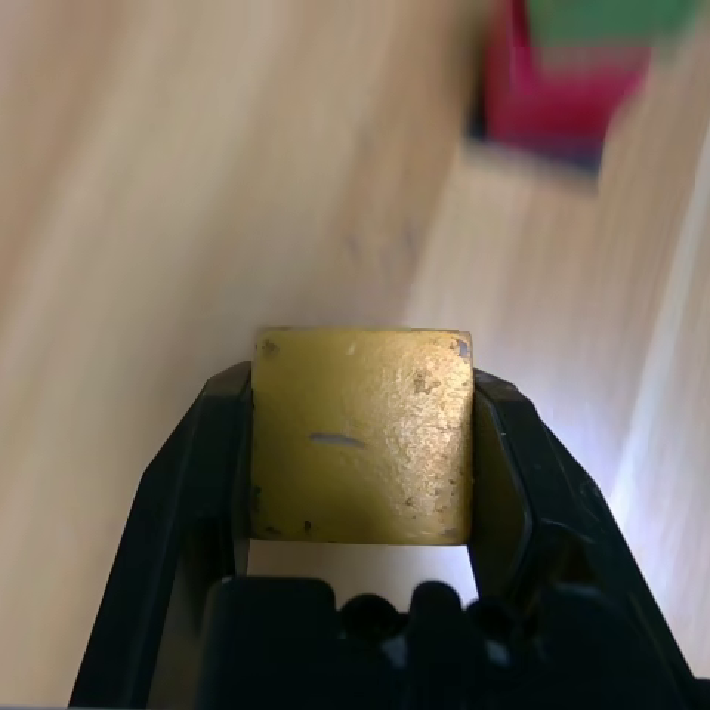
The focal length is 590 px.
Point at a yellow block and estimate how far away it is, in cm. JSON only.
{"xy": [361, 437], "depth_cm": 10.7}
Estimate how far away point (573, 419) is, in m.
0.178
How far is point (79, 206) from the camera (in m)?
0.211
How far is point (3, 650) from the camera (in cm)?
18.6
